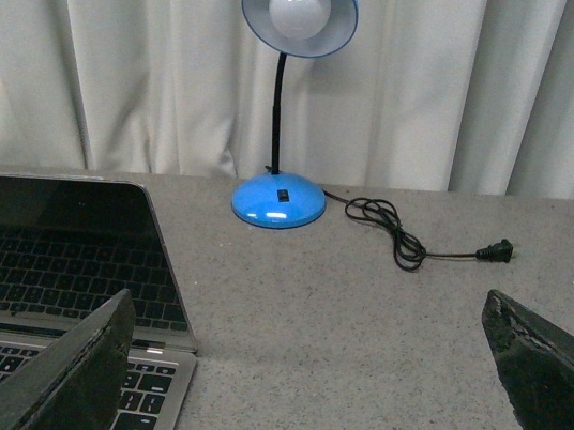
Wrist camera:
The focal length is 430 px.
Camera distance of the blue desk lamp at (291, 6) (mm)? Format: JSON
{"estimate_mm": 393}
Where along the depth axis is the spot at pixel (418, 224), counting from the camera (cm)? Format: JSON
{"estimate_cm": 60.0}
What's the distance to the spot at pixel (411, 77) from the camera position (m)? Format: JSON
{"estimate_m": 0.602}
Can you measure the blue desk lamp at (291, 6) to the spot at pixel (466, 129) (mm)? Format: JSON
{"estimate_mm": 376}
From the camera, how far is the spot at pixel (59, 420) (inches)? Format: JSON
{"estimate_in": 2.8}
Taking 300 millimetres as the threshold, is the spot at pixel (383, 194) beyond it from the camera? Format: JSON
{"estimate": true}
